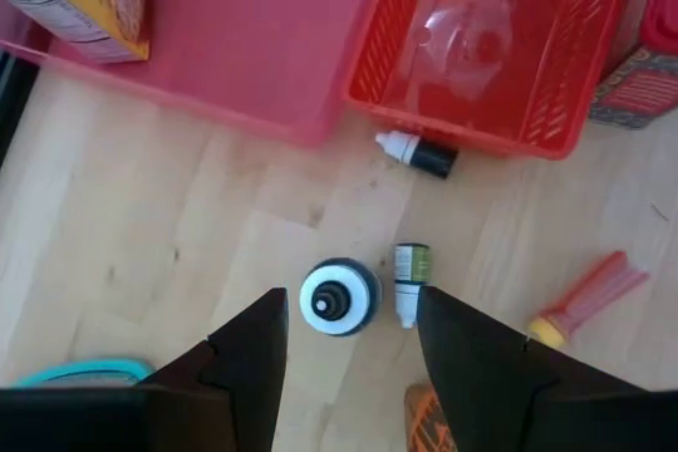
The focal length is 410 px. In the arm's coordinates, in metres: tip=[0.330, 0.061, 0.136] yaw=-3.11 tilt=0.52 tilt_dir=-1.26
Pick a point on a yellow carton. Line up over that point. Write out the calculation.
Yellow carton: at (98, 24)
Where the gripper would land: (359, 298)
Offset right in the picture ≈ -0.159 m
Offset up in the picture ≈ 0.167 m
Picture right, in the arm's axes = (cos(yaw), sin(yaw)) = (cos(-3.11), sin(-3.11)) = (-1.000, -0.032)
Picture up, in the arm's axes = (-sin(yaw), cos(yaw)) = (0.032, -1.000)
Move = offset right × picture right + offset up × picture up = -0.159 × (-1.000, -0.032) + 0.167 × (0.032, -1.000) = (0.164, -0.162) m
Goal = tip + move = (0.330, 0.061) + (0.164, -0.162) = (0.494, -0.101) m
Length of the move = √(0.164² + (-0.162)²) = 0.231 m
Lined up to begin with (within 0.02 m)? 0.231 ≥ 0.02, so no
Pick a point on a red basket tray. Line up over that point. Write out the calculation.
Red basket tray: at (522, 119)
Where the gripper would land: (359, 298)
Offset right in the picture ≈ 0.095 m
Offset up in the picture ≈ 0.104 m
Picture right, in the arm's axes = (cos(yaw), sin(yaw)) = (cos(-3.11), sin(-3.11)) = (-1.000, -0.032)
Picture up, in the arm's axes = (-sin(yaw), cos(yaw)) = (0.032, -1.000)
Move = offset right × picture right + offset up × picture up = 0.095 × (-1.000, -0.032) + 0.104 × (0.032, -1.000) = (-0.092, -0.107) m
Goal = tip + move = (0.330, 0.061) + (-0.092, -0.107) = (0.238, -0.046) m
Length of the move = √((-0.092)² + (-0.107)²) = 0.141 m
Lined up to begin with (within 0.02 m)? 0.141 ≥ 0.02, so no
